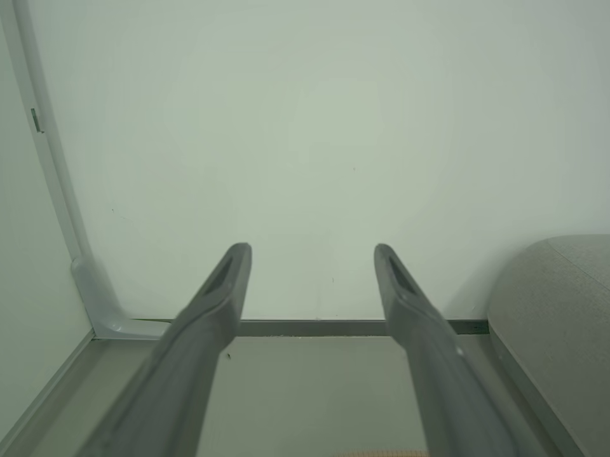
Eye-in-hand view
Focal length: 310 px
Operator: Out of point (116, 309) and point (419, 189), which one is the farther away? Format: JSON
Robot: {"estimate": "point (116, 309)"}
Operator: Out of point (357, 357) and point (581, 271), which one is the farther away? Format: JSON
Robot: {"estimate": "point (357, 357)"}
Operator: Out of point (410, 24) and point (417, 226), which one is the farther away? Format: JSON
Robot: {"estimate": "point (417, 226)"}
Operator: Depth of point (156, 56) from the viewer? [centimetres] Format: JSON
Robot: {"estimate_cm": 45.4}
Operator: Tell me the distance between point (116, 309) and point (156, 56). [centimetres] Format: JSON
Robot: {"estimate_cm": 52.7}
